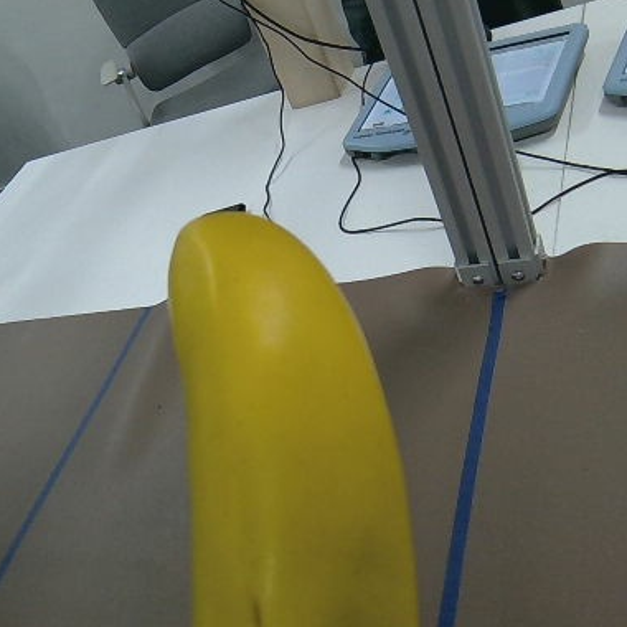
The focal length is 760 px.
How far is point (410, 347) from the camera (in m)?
0.644
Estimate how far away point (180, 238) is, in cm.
19.3
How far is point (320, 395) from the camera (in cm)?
14.8
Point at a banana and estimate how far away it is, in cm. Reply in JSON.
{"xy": [304, 560], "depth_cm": 13.6}
